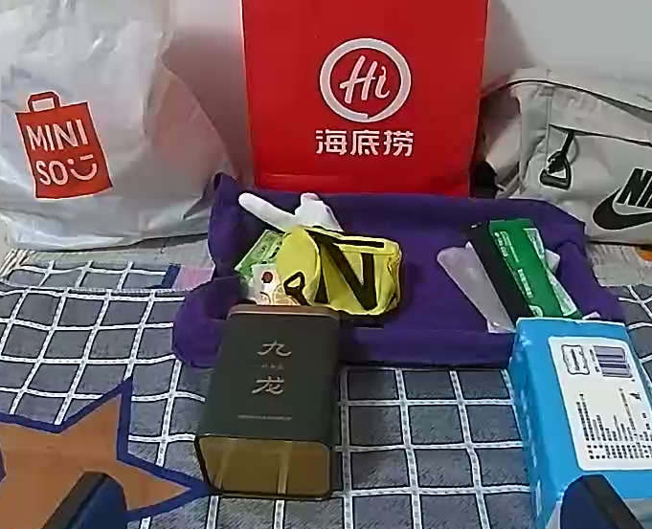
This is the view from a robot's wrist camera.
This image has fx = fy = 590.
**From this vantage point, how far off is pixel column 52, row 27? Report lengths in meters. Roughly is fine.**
The camera is 0.42 metres from pixel column 52, row 27.

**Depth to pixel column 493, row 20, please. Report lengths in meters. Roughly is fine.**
About 0.62 metres from the camera.

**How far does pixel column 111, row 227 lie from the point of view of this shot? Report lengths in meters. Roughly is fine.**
Its depth is about 0.55 metres.

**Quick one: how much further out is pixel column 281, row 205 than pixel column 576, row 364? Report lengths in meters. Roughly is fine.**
Just about 0.23 metres.

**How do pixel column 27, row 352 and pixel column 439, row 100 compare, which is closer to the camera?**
Pixel column 27, row 352, it seems.

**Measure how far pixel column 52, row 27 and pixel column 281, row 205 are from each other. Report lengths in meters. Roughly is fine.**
roughly 0.29 metres

